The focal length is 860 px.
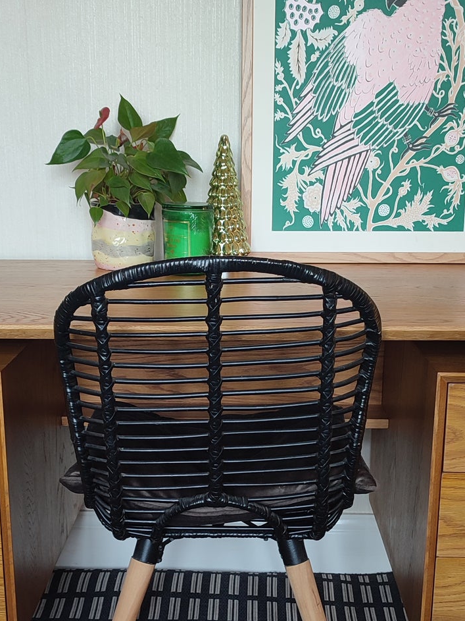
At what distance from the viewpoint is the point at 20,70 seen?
5.85 feet

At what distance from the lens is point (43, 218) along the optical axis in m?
1.83

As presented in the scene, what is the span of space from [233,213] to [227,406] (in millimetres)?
604

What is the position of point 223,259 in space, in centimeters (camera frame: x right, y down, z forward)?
(-1, -6, 103)

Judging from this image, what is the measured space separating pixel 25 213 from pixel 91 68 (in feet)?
1.05

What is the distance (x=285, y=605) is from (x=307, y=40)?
117 cm

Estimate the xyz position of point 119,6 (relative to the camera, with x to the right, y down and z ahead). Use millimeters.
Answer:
(-223, -591, 1764)

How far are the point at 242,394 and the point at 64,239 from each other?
80 cm

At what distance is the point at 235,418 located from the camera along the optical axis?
3.96ft

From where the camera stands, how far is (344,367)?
1153 millimetres

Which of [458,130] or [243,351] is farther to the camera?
[458,130]

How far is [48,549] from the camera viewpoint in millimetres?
1577

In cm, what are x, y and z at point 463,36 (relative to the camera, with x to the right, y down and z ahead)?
(45, -53, 175)

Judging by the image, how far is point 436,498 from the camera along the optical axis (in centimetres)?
130

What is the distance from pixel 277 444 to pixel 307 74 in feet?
2.87

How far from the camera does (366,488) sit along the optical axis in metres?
1.29

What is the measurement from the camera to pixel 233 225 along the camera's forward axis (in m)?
1.67

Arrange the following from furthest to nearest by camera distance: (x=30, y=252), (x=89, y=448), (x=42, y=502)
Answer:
1. (x=30, y=252)
2. (x=42, y=502)
3. (x=89, y=448)

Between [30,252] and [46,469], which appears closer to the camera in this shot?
[46,469]

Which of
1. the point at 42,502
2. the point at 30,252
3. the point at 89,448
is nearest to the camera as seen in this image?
the point at 89,448

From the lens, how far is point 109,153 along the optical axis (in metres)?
1.64

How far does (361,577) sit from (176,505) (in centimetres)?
90
